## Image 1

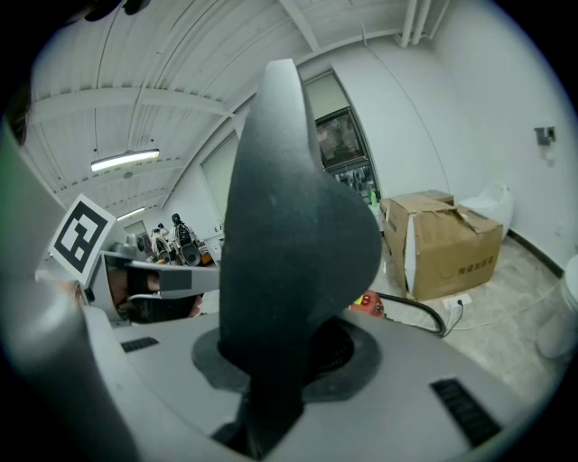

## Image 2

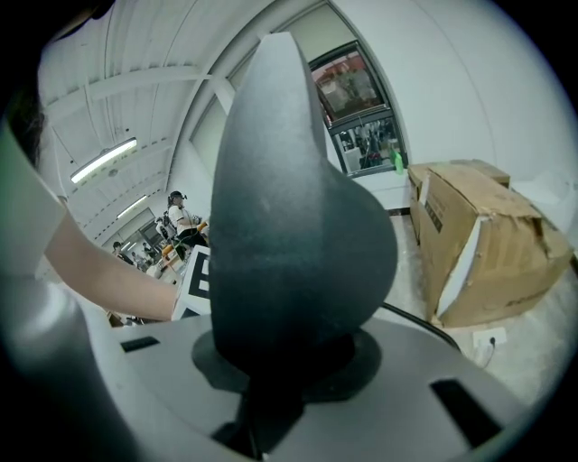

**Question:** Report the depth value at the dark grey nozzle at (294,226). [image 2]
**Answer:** Roughly 0.2 feet.

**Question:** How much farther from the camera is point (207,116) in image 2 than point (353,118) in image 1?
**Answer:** 1.0 feet.

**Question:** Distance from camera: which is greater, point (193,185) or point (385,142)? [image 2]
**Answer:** Point (193,185).

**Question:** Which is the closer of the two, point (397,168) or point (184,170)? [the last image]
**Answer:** Point (397,168).

